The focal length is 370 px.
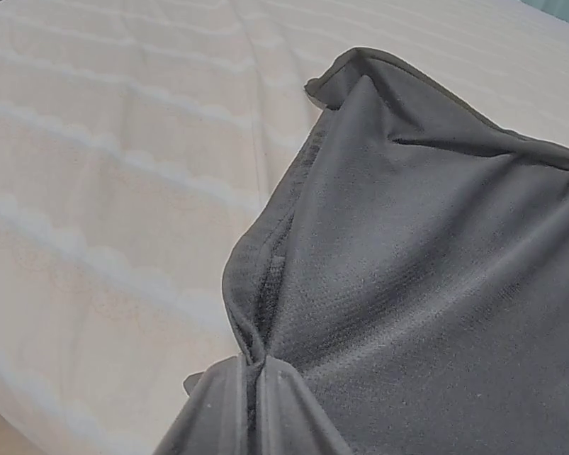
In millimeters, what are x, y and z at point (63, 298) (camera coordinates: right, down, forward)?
(-111, 39, 168)

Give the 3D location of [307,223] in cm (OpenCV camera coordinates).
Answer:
(1.2, -0.2, 18.7)

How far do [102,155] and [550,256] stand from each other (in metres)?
0.309

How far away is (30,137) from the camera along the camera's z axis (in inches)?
8.95

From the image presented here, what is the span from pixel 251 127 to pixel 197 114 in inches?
1.78

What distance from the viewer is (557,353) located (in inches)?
7.00

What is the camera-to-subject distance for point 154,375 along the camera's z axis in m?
0.157

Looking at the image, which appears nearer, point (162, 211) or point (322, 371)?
point (322, 371)

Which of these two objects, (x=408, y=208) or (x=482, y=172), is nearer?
(x=408, y=208)

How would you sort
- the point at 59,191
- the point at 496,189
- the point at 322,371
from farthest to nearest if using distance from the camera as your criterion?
1. the point at 496,189
2. the point at 59,191
3. the point at 322,371

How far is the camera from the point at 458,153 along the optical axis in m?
0.277

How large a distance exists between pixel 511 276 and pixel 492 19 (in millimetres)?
759

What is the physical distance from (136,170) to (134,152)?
0.018 meters

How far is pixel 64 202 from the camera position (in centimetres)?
20.1

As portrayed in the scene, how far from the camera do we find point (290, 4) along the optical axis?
47.4 centimetres

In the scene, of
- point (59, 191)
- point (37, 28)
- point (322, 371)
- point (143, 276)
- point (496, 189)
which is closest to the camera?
point (322, 371)

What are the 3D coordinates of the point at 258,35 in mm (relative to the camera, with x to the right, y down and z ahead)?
(-27, -216, 377)

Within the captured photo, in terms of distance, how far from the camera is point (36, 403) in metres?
0.146

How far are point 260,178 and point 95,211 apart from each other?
106 millimetres

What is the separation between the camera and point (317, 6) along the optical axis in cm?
49.1

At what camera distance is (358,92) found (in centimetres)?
27.8

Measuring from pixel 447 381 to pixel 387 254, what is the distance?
6.8 centimetres

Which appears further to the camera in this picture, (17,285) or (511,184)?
(511,184)
